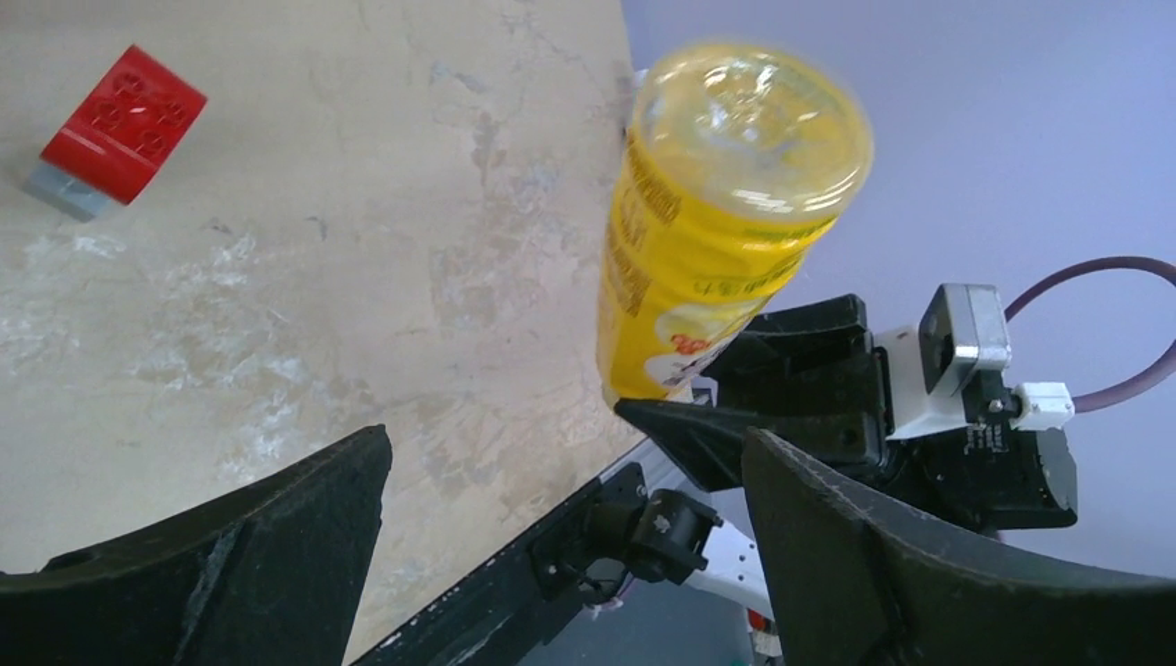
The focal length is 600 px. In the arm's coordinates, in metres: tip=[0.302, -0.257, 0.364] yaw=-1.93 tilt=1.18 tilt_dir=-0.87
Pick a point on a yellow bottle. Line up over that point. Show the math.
Yellow bottle: at (721, 236)
Going straight down, the gripper lands at: (154, 408)
Error right in the image ≈ 0.030 m
Error up in the image ≈ 0.053 m
Image right, in the arm's axes = (cos(yaw), sin(yaw)) = (cos(-1.93), sin(-1.93)) = (-0.352, -0.936)
Image up, in the arm's axes = (-sin(yaw), cos(yaw)) = (0.936, -0.352)
Move = error right * image right + error up * image up = 0.030 * (-0.352, -0.936) + 0.053 * (0.936, -0.352) = (0.039, -0.047) m
New position = tip + move = (0.302, -0.257) + (0.039, -0.047) = (0.341, -0.304) m
Distance to move = sqrt(0.039^2 + (-0.047)^2) = 0.061 m
Lined up to begin with (within 0.02 m)? 0.061 >= 0.02, so no
